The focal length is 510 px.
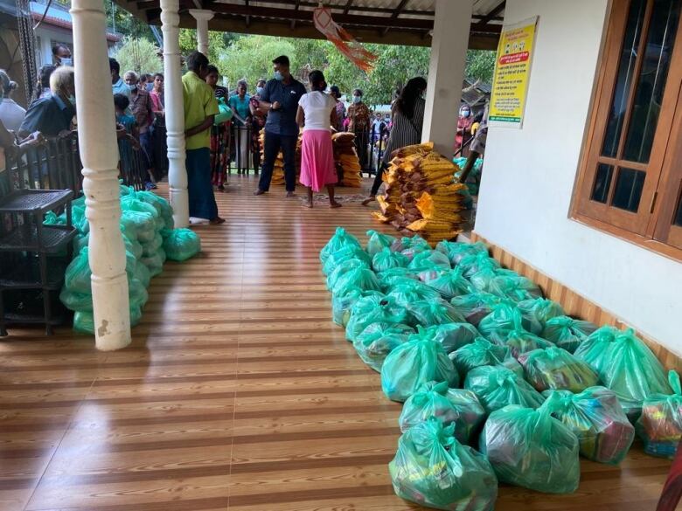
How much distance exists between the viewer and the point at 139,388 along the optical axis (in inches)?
98.4

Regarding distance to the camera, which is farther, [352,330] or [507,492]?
[352,330]

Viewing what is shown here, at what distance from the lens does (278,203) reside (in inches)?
273

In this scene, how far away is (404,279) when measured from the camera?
3523mm

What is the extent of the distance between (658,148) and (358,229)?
11.3 feet

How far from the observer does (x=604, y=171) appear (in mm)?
3174

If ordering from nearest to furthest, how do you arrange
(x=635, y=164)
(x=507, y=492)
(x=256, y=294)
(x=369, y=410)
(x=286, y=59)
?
(x=507, y=492) → (x=369, y=410) → (x=635, y=164) → (x=256, y=294) → (x=286, y=59)

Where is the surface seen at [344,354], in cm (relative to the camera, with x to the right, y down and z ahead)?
(2, 58, 299)

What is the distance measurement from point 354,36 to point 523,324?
22.6 ft

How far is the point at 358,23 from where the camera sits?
8062 mm

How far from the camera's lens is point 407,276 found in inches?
148

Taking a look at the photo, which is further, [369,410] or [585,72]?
[585,72]

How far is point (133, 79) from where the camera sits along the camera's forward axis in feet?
25.0

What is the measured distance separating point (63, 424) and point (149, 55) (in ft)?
80.0

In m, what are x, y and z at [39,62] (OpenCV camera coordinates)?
(-8.07, -5.17, 13.60)

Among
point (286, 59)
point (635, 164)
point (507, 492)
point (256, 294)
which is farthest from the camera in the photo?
point (286, 59)

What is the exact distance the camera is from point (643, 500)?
6.43ft

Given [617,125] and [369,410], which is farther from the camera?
[617,125]

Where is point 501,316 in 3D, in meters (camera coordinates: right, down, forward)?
(0.95, 0.36, 3.02)

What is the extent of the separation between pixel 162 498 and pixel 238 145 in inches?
320

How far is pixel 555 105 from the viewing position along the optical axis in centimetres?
361

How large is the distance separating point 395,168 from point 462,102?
8728 millimetres

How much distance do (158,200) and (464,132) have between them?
23.9 ft
